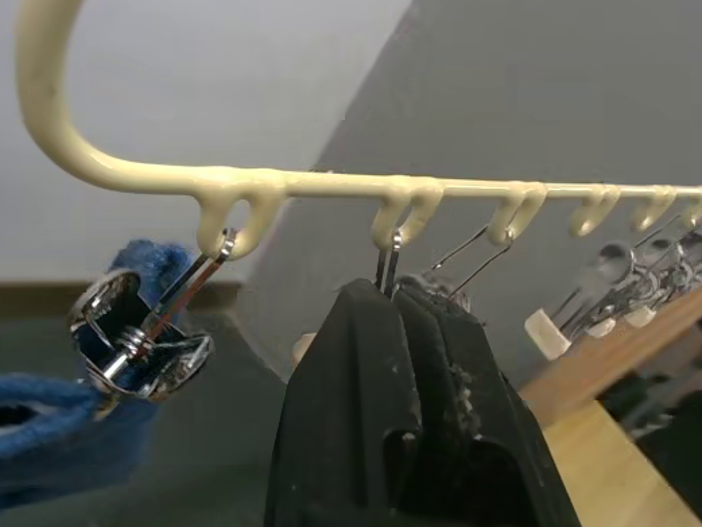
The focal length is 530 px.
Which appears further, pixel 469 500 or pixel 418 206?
pixel 418 206

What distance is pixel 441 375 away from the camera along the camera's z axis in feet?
0.234

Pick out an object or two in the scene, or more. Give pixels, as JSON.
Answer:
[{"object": "blue sock", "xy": [8, 433]}]

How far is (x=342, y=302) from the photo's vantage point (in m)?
0.084

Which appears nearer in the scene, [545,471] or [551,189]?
[545,471]

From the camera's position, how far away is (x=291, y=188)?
0.092 m

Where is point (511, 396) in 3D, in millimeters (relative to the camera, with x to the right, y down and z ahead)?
(22, 18, 72)

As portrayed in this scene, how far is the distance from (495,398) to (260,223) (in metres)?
0.050

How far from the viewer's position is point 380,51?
94.8cm

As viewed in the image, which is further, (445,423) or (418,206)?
(418,206)

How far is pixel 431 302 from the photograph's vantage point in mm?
87

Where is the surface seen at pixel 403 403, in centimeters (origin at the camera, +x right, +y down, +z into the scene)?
(0.6, 1.7, 6.5)

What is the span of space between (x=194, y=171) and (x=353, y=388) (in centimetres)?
4.5

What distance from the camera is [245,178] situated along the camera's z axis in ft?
0.285

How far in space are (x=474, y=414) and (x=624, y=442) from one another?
2.084 ft

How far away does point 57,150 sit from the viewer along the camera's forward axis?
3.20 inches

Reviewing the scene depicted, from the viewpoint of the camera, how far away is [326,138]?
3.459ft
